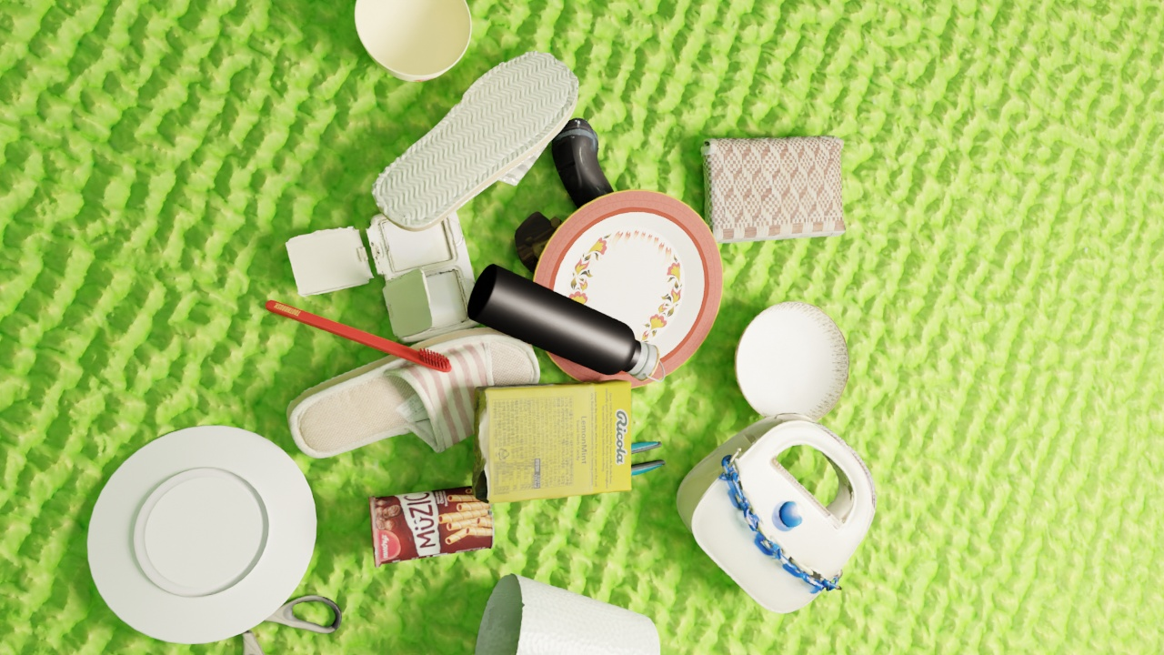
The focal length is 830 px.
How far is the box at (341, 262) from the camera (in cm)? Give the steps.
Edges: (293, 277), (473, 277)
Real size across the line of sight ≈ 18.4 cm
Size in the image = 473 - 293 = 180 px
Distance from the camera = focal length × real size / size in the image = 830 × 18.4 / 180 = 84.8 cm
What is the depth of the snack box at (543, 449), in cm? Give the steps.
Edges: (475, 441), (630, 441)
Real size across the line of sight ≈ 16.3 cm
Size in the image = 630 - 475 = 155 px
Distance from the camera = focal length × real size / size in the image = 830 × 16.3 / 155 = 87.3 cm
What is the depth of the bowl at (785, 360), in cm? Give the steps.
Edges: (792, 301), (792, 414)
Real size across the line of sight ≈ 13.3 cm
Size in the image = 414 - 301 = 113 px
Distance from the camera = focal length × real size / size in the image = 830 × 13.3 / 113 = 97.7 cm
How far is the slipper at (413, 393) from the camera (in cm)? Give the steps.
Edges: (298, 449), (535, 353)
Real size across the line of sight ≈ 26.4 cm
Size in the image = √((535 - 298)² + (449 - 353)²) = 256 px
Distance from the camera = focal length × real size / size in the image = 830 × 26.4 / 256 = 85.6 cm
